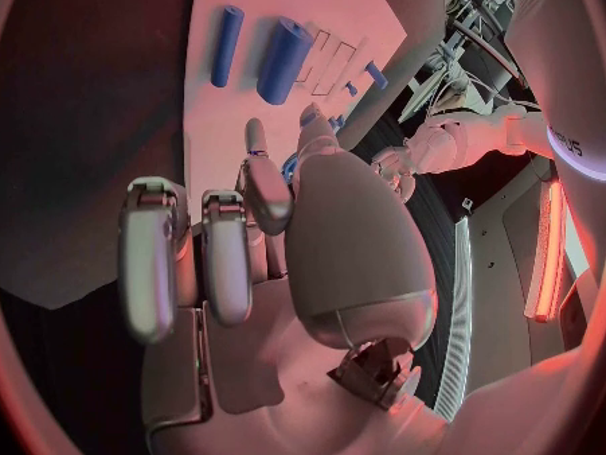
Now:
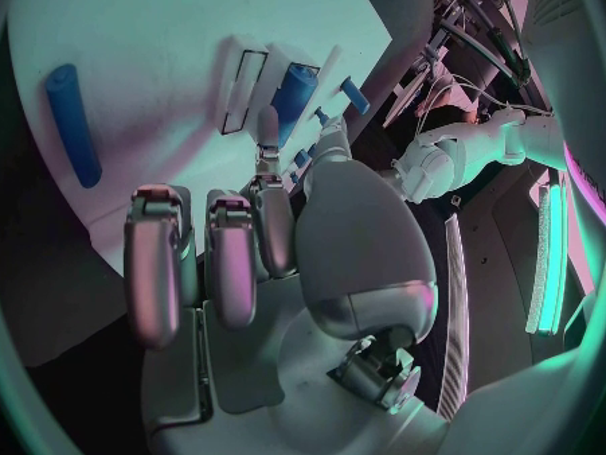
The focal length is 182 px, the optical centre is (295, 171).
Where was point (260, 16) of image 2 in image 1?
[326, 12]
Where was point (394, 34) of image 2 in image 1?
[408, 31]
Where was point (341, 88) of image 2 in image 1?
[366, 68]
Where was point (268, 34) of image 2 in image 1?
[329, 23]
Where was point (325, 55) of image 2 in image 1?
[357, 41]
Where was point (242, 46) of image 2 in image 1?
[318, 27]
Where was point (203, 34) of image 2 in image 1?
[299, 16]
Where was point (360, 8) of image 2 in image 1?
[383, 11]
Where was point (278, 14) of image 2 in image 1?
[336, 12]
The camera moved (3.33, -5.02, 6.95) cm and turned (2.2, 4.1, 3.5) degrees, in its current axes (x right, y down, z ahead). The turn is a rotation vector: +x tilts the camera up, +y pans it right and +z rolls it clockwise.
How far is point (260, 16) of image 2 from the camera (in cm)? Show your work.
In image 1: (326, 12)
Lens distortion: too large to triangulate
Depth by eye ≈ 9.1 cm
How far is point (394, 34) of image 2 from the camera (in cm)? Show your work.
In image 1: (408, 31)
Lens distortion: too large to triangulate
Depth by eye ≈ 25.0 cm
